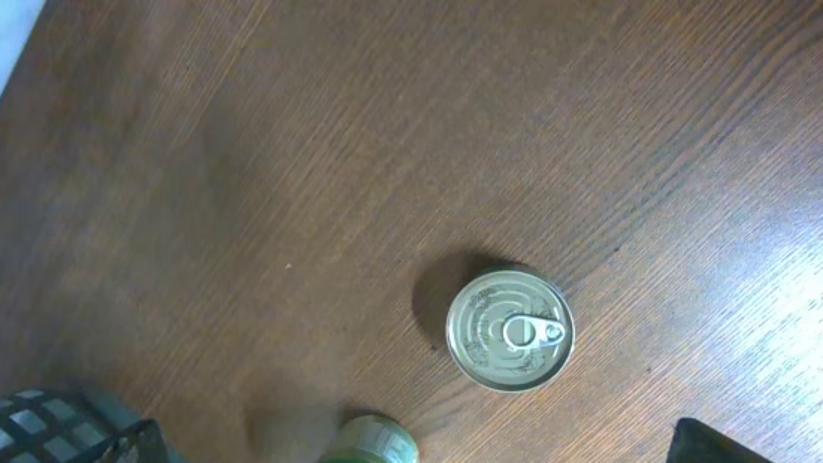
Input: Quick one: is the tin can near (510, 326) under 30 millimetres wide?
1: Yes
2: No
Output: 2: No
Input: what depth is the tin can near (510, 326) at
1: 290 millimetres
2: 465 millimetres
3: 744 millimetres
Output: 1: 290 millimetres
